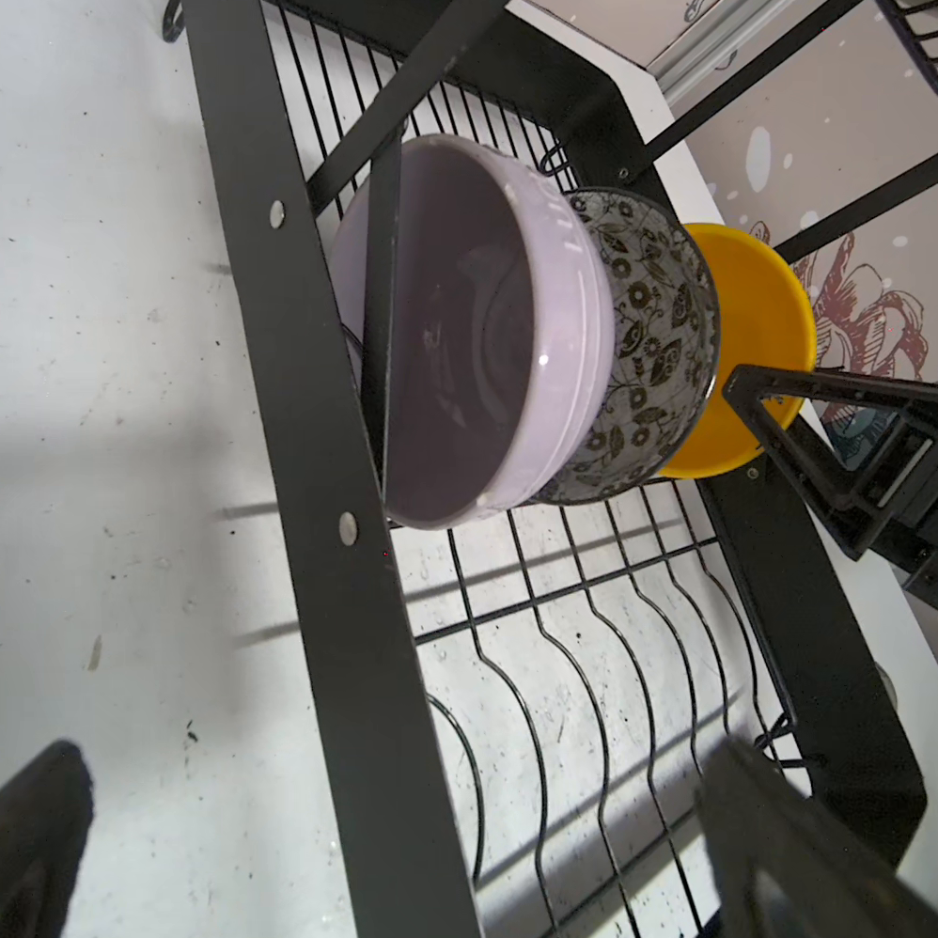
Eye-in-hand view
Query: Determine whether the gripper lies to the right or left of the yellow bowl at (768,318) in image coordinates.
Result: left
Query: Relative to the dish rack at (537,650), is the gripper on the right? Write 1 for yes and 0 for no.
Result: 0
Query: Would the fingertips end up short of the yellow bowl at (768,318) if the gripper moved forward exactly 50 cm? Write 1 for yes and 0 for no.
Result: 0
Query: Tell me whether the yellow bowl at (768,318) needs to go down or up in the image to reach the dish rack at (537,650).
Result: down
